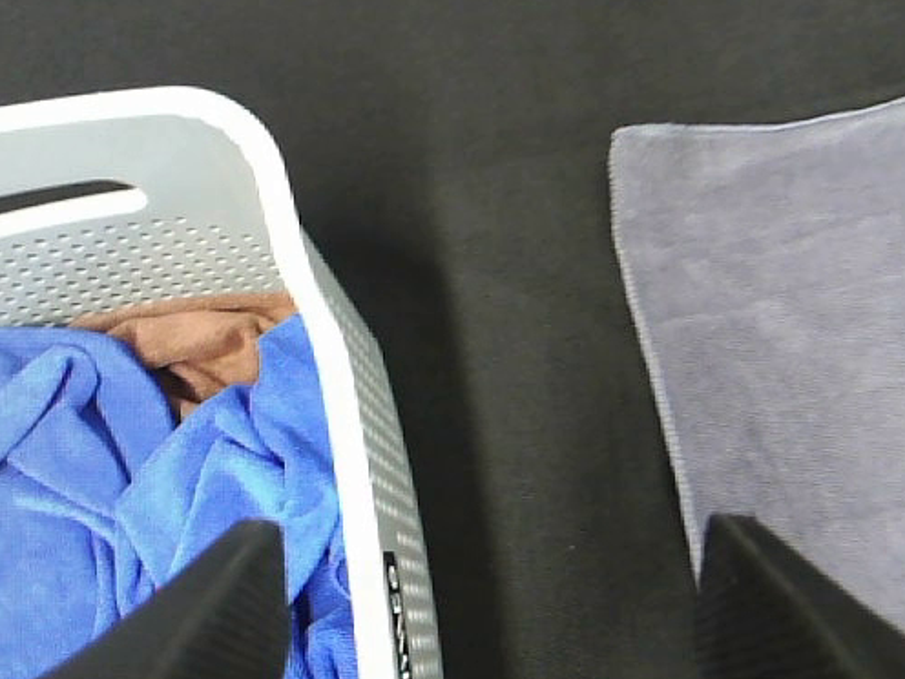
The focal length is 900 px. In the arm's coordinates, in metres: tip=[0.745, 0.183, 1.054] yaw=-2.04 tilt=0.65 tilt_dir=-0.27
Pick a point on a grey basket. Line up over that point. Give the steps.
Grey basket: pixel (367, 477)
Spot straight below the gripper: (568, 592)
Gap right in the image ~ -0.062 m
Gap up in the image ~ 0.036 m
Image right, in the arm's axes = (cos(yaw), sin(yaw)) = (cos(-2.04), sin(-2.04)) = (-0.452, -0.892)
Image up, in the arm's axes = (-sin(yaw), cos(yaw)) = (0.892, -0.452)
Move = gap right * image right + gap up * image up = -0.062 * (-0.452, -0.892) + 0.036 * (0.892, -0.452) = (0.060, 0.039) m
New position = tip + move = (0.745, 0.183) + (0.060, 0.039) = (0.805, 0.222) m
Length of the move = sqrt(0.060**2 + 0.039**2) = 0.072 m
Lined up before the move (within 0.02 m)? 0.072 >= 0.02, so no
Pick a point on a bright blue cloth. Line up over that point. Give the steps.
Bright blue cloth: pixel (75, 497)
Spot straight below the gripper: (568, 592)
Gap right in the image ~ -0.210 m
Gap up in the image ~ 0.037 m
Image right, in the arm's axes = (cos(yaw), sin(yaw)) = (cos(-2.04), sin(-2.04)) = (-0.452, -0.892)
Image up, in the arm's axes = (-sin(yaw), cos(yaw)) = (0.892, -0.452)
Move = gap right * image right + gap up * image up = -0.210 * (-0.452, -0.892) + 0.037 * (0.892, -0.452) = (0.128, 0.171) m
New position = tip + move = (0.745, 0.183) + (0.128, 0.171) = (0.873, 0.354) m
Length of the move = sqrt(0.128**2 + 0.171**2) = 0.214 m
Lined up before the move (within 0.02 m)? 0.214 >= 0.02, so no
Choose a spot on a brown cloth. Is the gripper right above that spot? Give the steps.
Brown cloth: pixel (210, 338)
Spot straight below the gripper: (568, 592)
Gap right in the image ~ -0.173 m
Gap up in the image ~ 0.118 m
Image right, in the arm's axes = (cos(yaw), sin(yaw)) = (cos(-2.04), sin(-2.04)) = (-0.452, -0.892)
Image up, in the arm's axes = (-sin(yaw), cos(yaw)) = (0.892, -0.452)
Move = gap right * image right + gap up * image up = -0.173 * (-0.452, -0.892) + 0.118 * (0.892, -0.452) = (0.183, 0.101) m
New position = tip + move = (0.745, 0.183) + (0.183, 0.101) = (0.928, 0.284) m
Length of the move = sqrt(0.183**2 + 0.101**2) = 0.209 m
Lined up (within 0.02 m)? 0.209 >= 0.02, so no
